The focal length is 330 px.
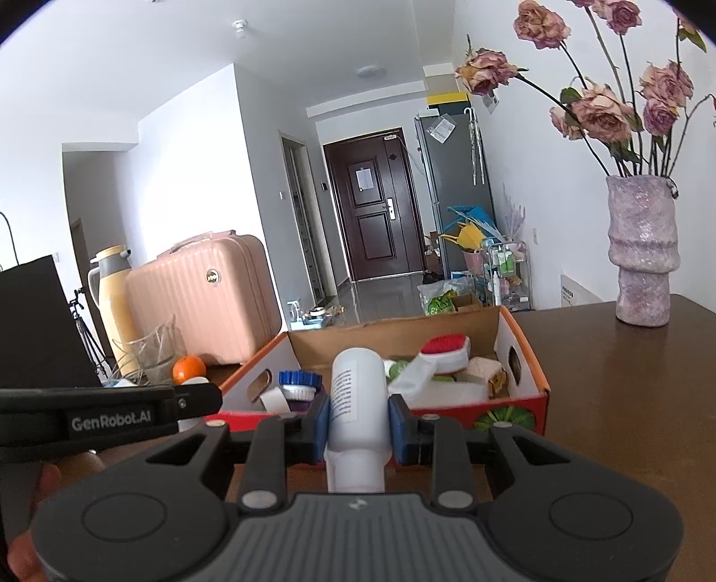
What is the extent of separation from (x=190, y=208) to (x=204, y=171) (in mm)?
394

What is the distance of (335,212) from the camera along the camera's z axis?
15.639 ft

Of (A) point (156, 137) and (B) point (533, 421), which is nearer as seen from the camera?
(B) point (533, 421)

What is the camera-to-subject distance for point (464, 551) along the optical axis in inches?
1.66

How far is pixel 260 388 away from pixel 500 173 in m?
2.420

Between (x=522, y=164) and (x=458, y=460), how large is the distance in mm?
2015

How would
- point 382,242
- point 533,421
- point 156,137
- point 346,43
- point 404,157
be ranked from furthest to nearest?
point 382,242, point 404,157, point 156,137, point 346,43, point 533,421

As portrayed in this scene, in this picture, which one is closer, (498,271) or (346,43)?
(498,271)

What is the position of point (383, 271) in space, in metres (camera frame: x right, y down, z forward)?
(0.355, -0.782, 4.947)

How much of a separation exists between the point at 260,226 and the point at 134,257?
176.1 centimetres

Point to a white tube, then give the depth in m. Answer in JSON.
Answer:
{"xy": [358, 399], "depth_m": 0.129}

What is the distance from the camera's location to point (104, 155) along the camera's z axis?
9.164 feet

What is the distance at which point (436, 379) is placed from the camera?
35.0 centimetres

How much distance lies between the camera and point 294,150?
376.9 cm

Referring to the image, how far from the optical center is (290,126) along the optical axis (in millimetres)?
3494

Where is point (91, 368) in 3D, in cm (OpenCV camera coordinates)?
(-51.9, 8.7, 48.8)

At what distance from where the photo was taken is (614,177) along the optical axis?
1.206 feet

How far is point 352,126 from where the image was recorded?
422.5 cm
